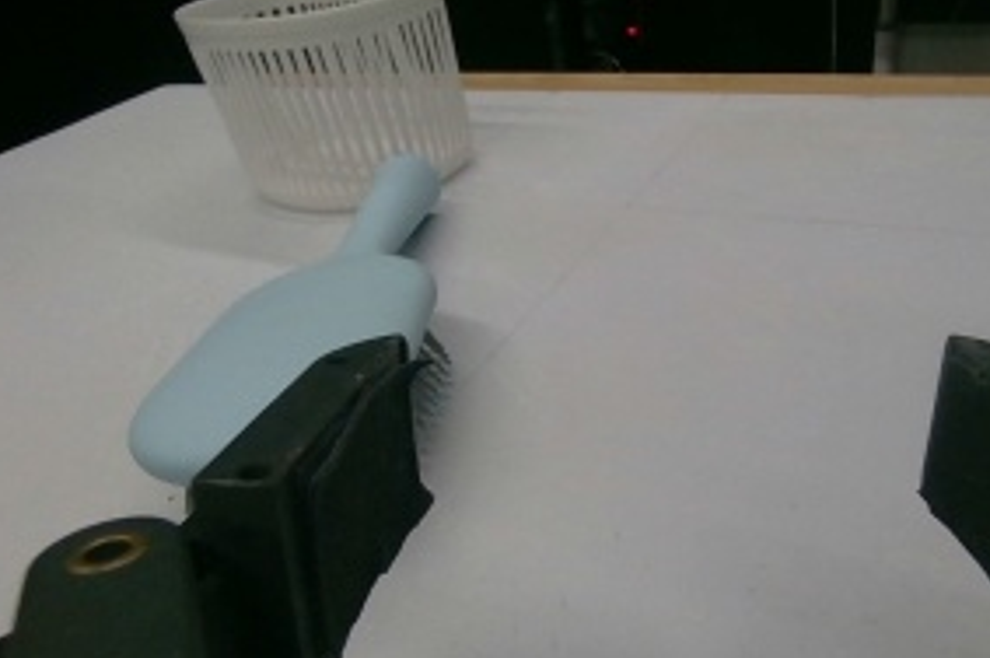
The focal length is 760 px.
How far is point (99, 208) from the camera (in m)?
0.430
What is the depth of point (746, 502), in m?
0.198
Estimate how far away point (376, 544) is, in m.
0.084
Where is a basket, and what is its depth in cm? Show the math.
Location: (327, 92)
Edges: (219, 111), (451, 31)
Size in the image = √((451 − 219)² + (111 − 31)²) = 245 px
True size ≈ 11.8 cm
Depth = focal length × true size ÷ size in the image = 760 × 11.8 ÷ 245 = 36.6 cm
